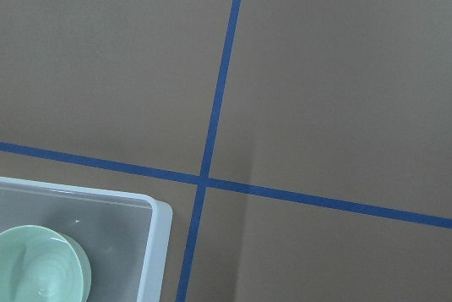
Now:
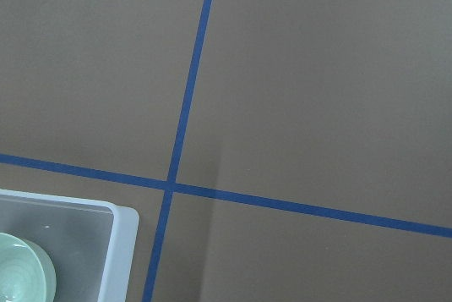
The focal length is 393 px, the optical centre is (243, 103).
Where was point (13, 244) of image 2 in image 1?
[49, 237]
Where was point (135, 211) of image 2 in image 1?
[169, 205]
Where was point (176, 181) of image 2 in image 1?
[210, 176]
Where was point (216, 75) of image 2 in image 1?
[248, 69]
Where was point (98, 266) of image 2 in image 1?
[132, 260]
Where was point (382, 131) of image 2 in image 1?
[419, 125]
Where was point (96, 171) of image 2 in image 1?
[129, 165]
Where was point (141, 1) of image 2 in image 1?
out of view
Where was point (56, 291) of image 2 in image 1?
[91, 285]
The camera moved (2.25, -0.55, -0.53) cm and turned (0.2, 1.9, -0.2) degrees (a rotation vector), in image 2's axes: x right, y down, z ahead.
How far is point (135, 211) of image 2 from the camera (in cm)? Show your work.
Same point in image 1: (169, 205)
Lens distortion: small
With the camera's turn undone = (169, 205) rotated by (-0.2, -1.9, 0.2) degrees = (155, 207)
Shift in x = 155 - 135 = 20 px
Pixels from centre = 155 - 243 = -88 px
Depth = (focal length · move right - pixels from centre · move ahead) / shift = (393 · 2.25 - (-88) · (-0.53)) / 20 = (884.25 - 46.64) / 20 = 837.61 / 20 = 41.9 cm
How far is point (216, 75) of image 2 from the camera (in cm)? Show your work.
Same point in image 1: (248, 69)
Lens distortion: small
With the camera's turn undone = (248, 69) rotated by (-0.2, -1.9, 0.2) degrees = (235, 70)
Shift in x = 235 - 216 = 19 px
Pixels from centre = 235 - 243 = -8 px
Depth = (focal length · move right - pixels from centre · move ahead) / shift = (393 · 2.25 - (-8) · (-0.53)) / 19 = (884.25 - 4.24) / 19 = 880.01 / 19 = 46.3 cm
